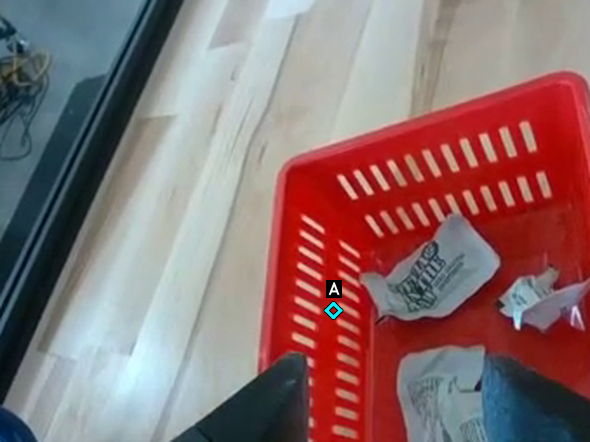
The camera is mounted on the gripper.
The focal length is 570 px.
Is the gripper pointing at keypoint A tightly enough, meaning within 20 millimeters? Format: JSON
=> {"estimate": false}
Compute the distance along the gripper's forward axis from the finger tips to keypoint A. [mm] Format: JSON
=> {"estimate_mm": 106}
